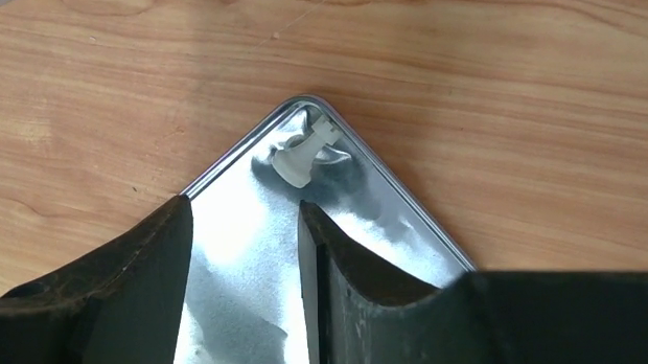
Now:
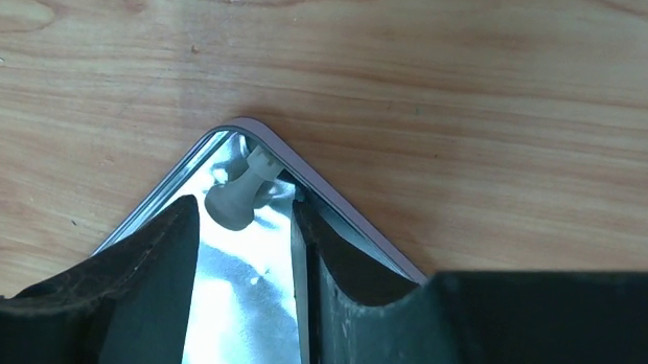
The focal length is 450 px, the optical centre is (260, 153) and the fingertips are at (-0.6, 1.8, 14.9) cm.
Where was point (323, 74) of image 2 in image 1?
[378, 61]
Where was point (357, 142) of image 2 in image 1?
[400, 117]
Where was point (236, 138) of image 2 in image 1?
[302, 110]
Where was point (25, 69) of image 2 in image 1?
[115, 48]
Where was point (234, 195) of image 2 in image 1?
[297, 157]
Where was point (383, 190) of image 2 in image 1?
[416, 157]
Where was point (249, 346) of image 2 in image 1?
[280, 304]
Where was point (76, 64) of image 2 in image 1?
[165, 45]
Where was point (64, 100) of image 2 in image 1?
[147, 76]
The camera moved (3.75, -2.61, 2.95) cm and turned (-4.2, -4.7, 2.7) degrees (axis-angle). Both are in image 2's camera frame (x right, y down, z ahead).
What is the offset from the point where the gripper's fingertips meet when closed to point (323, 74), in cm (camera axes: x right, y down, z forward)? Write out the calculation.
Match in image 1: (378, 61)
Lens distortion: small
Corrected for the turn = (378, 61) rotated by (4.2, 4.7, -2.7) degrees = (416, 17)
Shift in x = 416 - 323 = 93 px
Pixels from centre = 416 - 260 = 156 px
Depth = (focal length * move right - pixels from centre * move ahead) / shift = (450 * 3.75 - 156 * 2.95) / 93 = (1687.5 - 460.2) / 93 = 1227.3 / 93 = 13.2 cm
Right of the camera = (x - centre x) * depth / focal length = (323 - 260) * 13.2 / 450 = 1.8 cm
Down from the camera = (y - centre y) * depth / focal length = (74 - 153) * 13.2 / 450 = -2.3 cm
From the fingertips = (right, down, depth) - fingertips = (1.8, -2.3, 13.2) - (-0.6, 1.8, 14.9) = (2.4, -4.1, -1.7) cm
Between the fingers? no
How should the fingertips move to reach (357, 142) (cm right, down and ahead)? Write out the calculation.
Match in image 1: (400, 117)
Lens distortion: small
Corrected for the turn = (400, 117) rotated by (4.2, 4.7, -2.7) degrees = (440, 74)
Shift in x = 440 - 357 = 83 px
Pixels from centre = 440 - 260 = 180 px
Depth = (focal length * move right - pixels from centre * move ahead) / shift = (450 * 3.75 - 180 * 2.95) / 83 = (1687.5 - 531) / 83 = 1156.5 / 83 = 13.9 cm
Right of the camera = (x - centre x) * depth / focal length = (357 - 260) * 13.9 / 450 = 3.0 cm
Down from the camera = (y - centre y) * depth / focal length = (142 - 153) * 13.9 / 450 = -0.3 cm
From the fingertips = (right, down, depth) - fingertips = (3.0, -0.3, 13.9) - (-0.6, 1.8, 14.9) = (3.6, -2.1, -1.0) cm
Between the fingers? no
